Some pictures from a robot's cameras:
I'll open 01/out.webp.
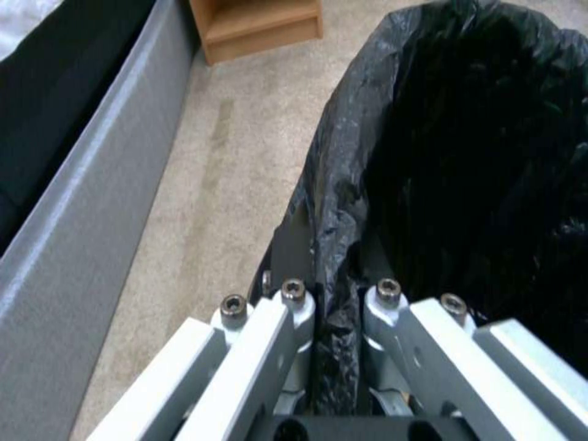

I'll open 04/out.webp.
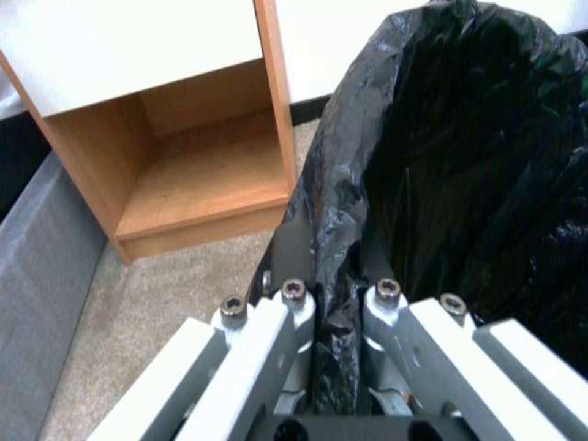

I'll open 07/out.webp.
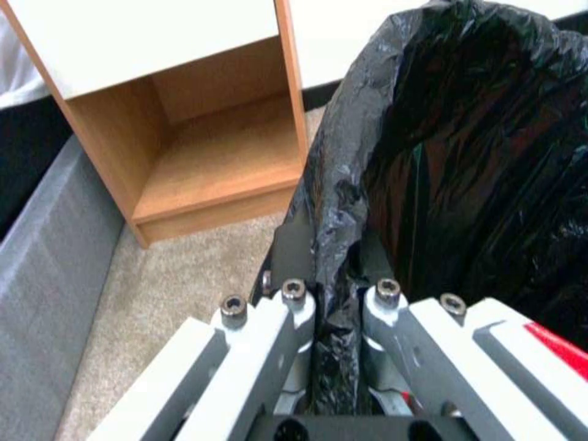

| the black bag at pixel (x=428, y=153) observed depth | 187 mm |
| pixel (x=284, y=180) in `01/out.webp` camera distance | 651 mm |
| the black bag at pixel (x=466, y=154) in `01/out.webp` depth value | 185 mm |
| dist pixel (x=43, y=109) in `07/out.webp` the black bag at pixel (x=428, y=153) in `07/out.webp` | 680 mm |
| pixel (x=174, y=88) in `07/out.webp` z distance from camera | 798 mm |
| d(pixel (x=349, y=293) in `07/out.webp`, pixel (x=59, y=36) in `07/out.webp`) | 535 mm |
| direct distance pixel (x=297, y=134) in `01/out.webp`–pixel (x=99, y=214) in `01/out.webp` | 437 mm |
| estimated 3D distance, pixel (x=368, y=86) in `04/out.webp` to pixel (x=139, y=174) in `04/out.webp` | 719 mm |
